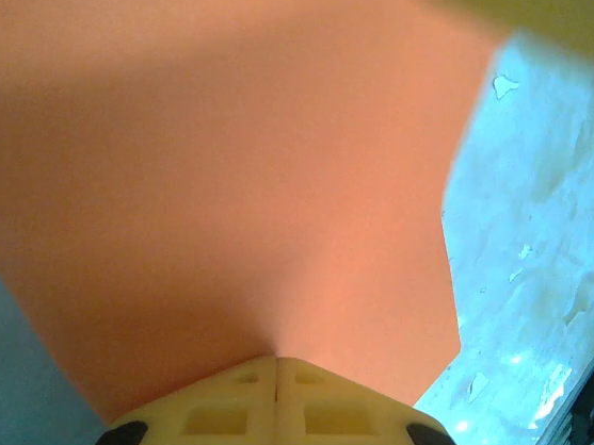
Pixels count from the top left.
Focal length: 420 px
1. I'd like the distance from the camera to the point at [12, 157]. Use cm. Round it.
approx. 5 cm
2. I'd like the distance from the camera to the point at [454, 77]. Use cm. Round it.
approx. 11 cm
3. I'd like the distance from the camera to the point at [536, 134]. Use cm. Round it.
approx. 15 cm
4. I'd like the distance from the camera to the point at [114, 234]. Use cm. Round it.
approx. 6 cm
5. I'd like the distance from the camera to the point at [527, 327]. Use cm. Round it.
approx. 19 cm
